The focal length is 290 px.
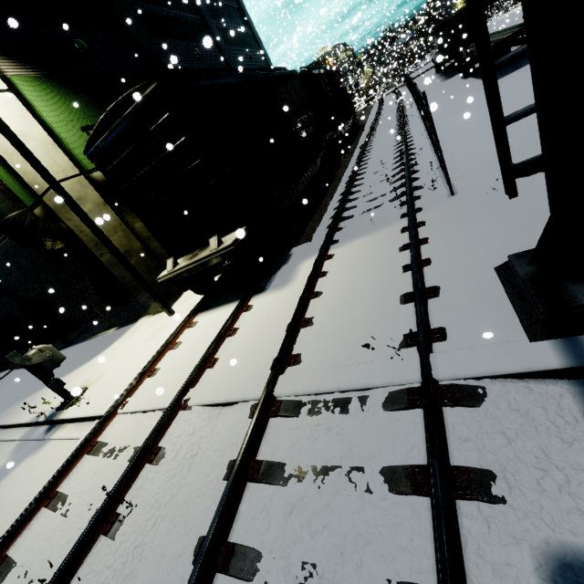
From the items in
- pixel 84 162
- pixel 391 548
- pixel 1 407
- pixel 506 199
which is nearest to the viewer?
pixel 391 548

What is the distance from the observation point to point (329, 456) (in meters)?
3.04

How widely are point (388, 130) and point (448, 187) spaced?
12.9 meters

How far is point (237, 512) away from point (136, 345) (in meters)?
7.47

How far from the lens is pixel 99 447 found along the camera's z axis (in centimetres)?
546

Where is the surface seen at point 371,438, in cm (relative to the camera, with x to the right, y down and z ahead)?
(81, 149, 297)

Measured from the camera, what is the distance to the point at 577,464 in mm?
2129

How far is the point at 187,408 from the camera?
16.3 ft

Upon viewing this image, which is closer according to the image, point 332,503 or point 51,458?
point 332,503

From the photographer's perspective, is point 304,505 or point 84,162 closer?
point 304,505

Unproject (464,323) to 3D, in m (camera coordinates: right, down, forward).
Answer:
(2.03, 0.37, 3.42)

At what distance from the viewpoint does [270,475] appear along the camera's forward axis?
125 inches

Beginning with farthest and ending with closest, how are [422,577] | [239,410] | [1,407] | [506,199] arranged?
[1,407], [506,199], [239,410], [422,577]

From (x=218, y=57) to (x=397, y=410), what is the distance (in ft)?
76.6

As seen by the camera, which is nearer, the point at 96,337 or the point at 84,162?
the point at 84,162

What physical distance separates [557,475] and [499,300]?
188 cm

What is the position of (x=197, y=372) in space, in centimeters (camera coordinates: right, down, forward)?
(-180, 154, 556)

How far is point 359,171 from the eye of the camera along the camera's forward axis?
12625 mm

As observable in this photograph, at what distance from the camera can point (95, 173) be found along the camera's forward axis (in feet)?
32.0

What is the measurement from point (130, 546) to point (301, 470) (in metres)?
2.35

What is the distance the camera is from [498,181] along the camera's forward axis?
5699mm

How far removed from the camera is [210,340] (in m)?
6.62

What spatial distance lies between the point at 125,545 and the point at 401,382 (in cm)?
383
